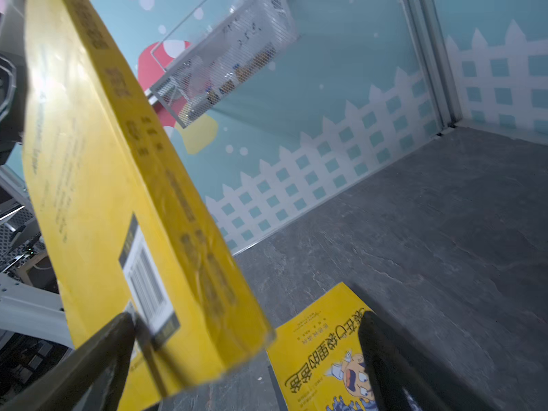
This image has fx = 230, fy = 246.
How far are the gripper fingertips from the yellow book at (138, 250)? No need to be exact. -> Approx. 0.05 m.
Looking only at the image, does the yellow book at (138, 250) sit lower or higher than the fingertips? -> Higher.
